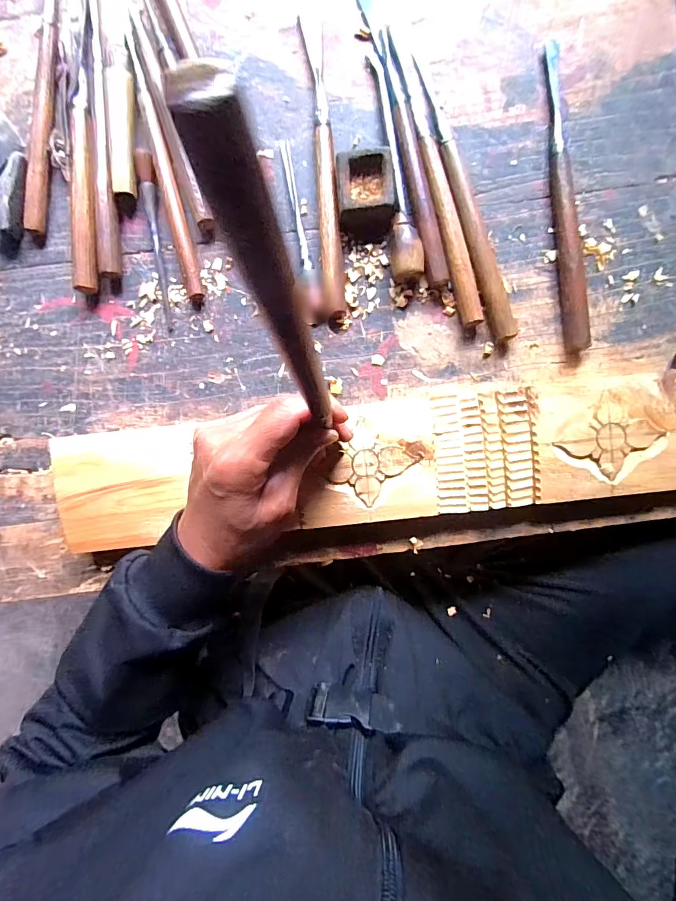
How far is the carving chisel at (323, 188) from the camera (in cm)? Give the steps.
Edge pixels: (308, 16), (337, 323)
Physical span: about 26.1 cm
Span in pixels = sqrt((337 - 308)^2 + (323 - 16)^2) = 308 px
Focal length: about 400 px
Depth = focal length * physical span / span in pixels = 400 * 26.1 / 308 = 33.9 cm
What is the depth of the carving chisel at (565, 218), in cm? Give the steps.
Edge pixels: (550, 41), (579, 356)
Physical span: about 26.5 cm
Span in pixels = sqrt((579 - 550)^2 + (356 - 41)^2) = 316 px
Depth = focal length * physical span / span in pixels = 400 * 26.5 / 316 = 33.5 cm
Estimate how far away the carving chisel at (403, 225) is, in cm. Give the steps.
Edge pixels: (377, 55), (404, 287)
Physical span: about 19.3 cm
Span in pixels = sqrt((404 - 377)^2 + (287 - 55)^2) = 234 px
Depth = focal length * physical span / span in pixels = 400 * 19.3 / 234 = 33.0 cm
